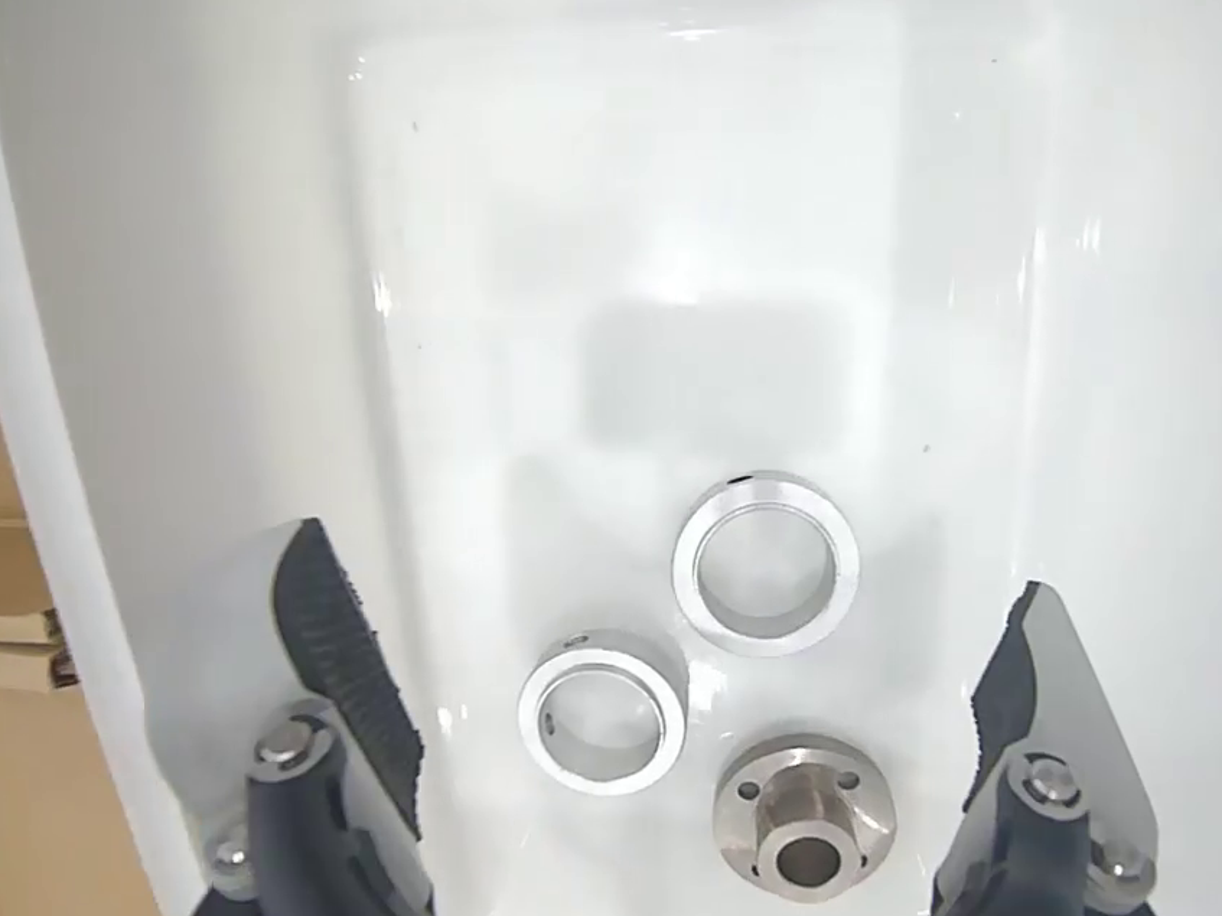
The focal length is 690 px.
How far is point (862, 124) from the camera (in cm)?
16.2
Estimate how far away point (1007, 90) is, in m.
0.16
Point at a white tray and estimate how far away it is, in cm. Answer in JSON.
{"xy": [209, 365], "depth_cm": 18.2}
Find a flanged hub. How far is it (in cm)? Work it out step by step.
Position in the image: (807, 815)
Endpoints: (727, 772), (882, 861)
Size in the image = sqrt((882 - 727)^2 + (861 - 772)^2) = 179 px
Physical size: about 5.6 cm
Distance from the camera = focal length * physical size / size in the image = 690 * 5.6 / 179 = 21.6 cm
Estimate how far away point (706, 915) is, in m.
0.23
